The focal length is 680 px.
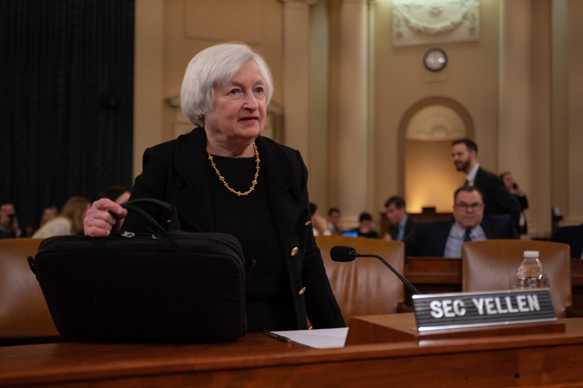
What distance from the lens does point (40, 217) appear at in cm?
1054

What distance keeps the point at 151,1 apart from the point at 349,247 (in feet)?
32.8

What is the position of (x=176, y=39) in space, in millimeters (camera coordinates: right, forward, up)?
(-1867, 11125, 2520)

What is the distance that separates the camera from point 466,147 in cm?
609

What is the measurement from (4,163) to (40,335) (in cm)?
886

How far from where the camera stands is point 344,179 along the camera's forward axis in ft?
38.7

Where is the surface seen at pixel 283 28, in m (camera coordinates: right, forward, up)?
(-0.14, 11.74, 2.85)

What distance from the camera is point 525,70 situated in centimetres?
1134

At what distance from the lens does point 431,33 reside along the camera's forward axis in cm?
1185

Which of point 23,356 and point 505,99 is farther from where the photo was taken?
point 505,99

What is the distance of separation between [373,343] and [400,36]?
11.4 metres

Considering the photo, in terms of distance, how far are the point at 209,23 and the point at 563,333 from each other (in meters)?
10.7

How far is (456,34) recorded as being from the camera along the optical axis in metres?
11.8

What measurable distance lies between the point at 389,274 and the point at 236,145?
124 centimetres

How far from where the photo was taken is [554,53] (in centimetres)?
1141

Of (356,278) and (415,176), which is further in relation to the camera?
(415,176)

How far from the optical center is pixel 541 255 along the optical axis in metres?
3.17

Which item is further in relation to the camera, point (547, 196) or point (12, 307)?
point (547, 196)

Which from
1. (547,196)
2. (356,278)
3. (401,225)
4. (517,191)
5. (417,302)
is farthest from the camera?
(547,196)

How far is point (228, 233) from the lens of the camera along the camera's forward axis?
1.78 m

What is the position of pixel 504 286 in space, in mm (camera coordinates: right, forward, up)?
(987, 3166, -427)

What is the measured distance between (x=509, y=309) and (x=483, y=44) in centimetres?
1121

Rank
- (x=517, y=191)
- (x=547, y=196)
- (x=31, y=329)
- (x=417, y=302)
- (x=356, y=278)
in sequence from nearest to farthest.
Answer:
(x=417, y=302) < (x=31, y=329) < (x=356, y=278) < (x=517, y=191) < (x=547, y=196)
